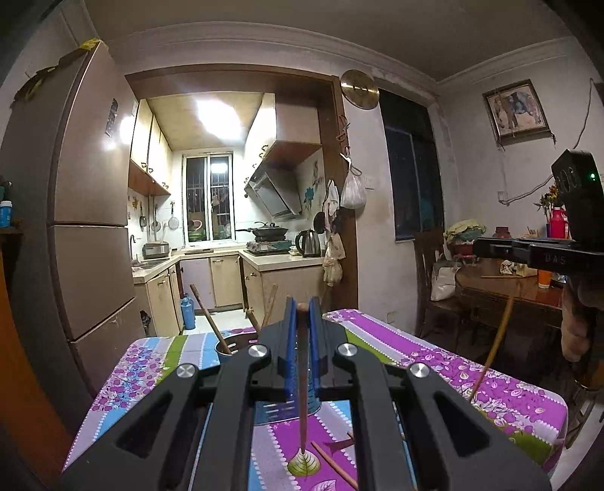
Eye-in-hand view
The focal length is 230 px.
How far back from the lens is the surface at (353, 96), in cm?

141 cm.

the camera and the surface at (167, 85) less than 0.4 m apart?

No.

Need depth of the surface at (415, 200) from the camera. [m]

1.79 m.

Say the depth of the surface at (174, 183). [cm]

293 cm.

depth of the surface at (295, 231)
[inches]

97 in.

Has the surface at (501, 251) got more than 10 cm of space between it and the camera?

Yes.

